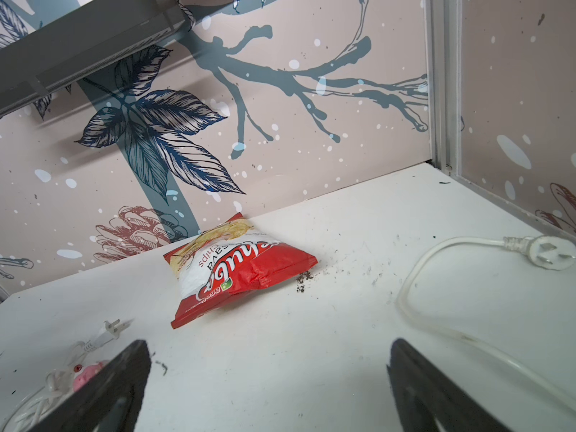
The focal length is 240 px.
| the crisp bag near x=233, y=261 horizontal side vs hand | left |
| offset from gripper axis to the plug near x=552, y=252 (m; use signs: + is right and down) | (+0.280, +0.053) |
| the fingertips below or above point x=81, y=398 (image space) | above |
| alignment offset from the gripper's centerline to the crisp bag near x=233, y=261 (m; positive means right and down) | (-0.047, +0.122) |
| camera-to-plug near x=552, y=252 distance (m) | 0.237 |
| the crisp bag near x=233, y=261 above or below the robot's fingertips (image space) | above |
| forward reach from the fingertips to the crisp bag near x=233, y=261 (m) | 0.211 |
